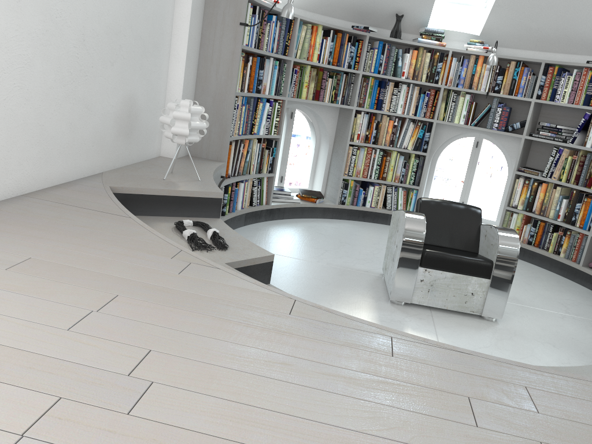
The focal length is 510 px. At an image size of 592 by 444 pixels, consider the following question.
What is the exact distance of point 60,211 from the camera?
2.38 meters

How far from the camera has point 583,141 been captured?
16.9ft

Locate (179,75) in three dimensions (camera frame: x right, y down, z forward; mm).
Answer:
(-904, -1018, 3976)

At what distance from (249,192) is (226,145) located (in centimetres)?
81

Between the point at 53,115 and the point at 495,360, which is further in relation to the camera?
the point at 53,115

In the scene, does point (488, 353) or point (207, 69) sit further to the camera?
point (207, 69)

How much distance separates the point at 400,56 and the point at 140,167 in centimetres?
326

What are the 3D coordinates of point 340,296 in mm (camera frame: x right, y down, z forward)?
(326, 652, 3724)

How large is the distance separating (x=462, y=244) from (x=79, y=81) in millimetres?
2939

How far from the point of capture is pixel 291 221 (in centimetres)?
548

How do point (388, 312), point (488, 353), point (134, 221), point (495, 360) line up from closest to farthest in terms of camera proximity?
point (495, 360) < point (134, 221) < point (488, 353) < point (388, 312)

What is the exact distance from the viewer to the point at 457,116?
569 centimetres

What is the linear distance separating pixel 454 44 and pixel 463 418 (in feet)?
17.3

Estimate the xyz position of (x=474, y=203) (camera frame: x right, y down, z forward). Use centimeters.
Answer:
(1042, -20, 2993)

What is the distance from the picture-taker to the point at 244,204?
16.3 ft

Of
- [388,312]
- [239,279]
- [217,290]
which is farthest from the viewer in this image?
[388,312]

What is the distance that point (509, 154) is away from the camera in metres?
5.79

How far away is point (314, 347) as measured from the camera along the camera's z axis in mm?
1530

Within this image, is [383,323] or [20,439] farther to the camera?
[383,323]

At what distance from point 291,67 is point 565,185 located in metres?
2.95

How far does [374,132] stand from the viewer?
18.8 ft

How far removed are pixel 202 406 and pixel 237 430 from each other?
11cm

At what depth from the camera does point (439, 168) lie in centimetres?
2959
